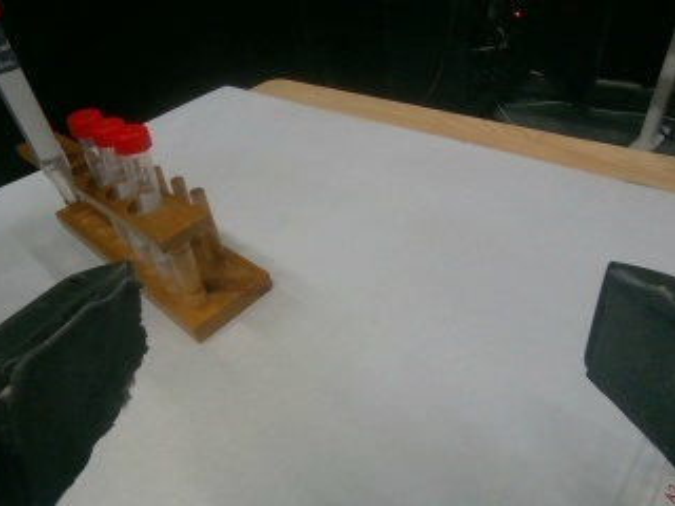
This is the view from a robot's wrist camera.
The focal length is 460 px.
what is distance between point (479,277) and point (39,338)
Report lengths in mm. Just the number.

295

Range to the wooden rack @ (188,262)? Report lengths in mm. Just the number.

281

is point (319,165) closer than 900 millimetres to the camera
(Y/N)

Y.

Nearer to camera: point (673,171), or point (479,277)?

point (479,277)

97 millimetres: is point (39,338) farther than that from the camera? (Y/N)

N.

